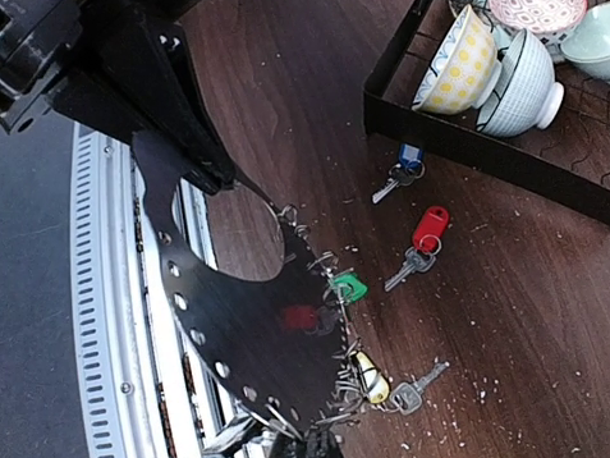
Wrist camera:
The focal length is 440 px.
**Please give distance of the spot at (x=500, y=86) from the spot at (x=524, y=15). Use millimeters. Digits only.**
140

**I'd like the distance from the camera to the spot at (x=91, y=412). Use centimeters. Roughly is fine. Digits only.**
34

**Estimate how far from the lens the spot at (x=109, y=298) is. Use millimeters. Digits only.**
392

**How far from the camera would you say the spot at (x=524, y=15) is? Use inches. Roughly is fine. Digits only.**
16

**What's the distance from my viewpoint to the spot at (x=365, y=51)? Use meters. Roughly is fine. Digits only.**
0.49

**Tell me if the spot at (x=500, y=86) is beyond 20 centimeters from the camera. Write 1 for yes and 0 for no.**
1

